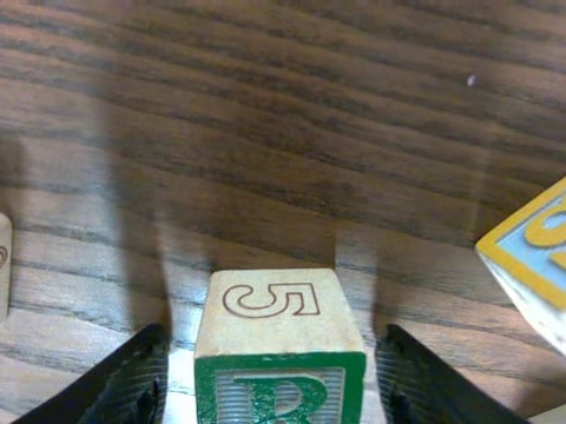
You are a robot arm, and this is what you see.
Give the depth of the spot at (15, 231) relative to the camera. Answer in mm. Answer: 85 millimeters
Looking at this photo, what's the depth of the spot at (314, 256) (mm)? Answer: 93 millimeters
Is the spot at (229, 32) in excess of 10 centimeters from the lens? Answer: no
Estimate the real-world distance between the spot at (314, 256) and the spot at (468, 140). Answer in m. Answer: 0.043 meters
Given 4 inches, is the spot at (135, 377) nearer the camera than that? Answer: yes
